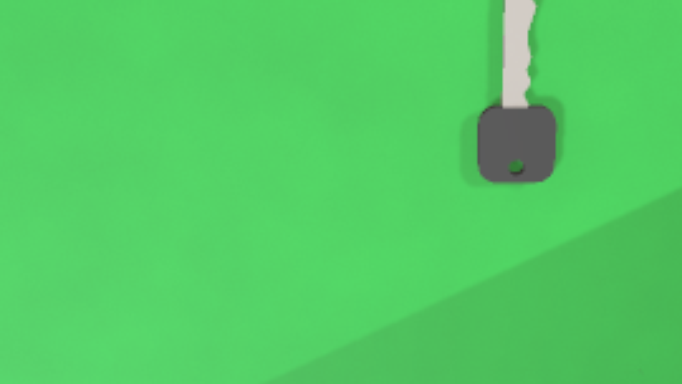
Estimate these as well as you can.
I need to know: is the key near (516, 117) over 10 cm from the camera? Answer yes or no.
Yes.

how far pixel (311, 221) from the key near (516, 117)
About 5.9 cm.

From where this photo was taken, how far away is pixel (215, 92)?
About 23.0 cm.

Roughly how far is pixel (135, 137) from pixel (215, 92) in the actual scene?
About 2.4 cm.

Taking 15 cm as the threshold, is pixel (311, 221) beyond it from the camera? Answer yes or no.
Yes.

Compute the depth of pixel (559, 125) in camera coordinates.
About 22.4 cm.

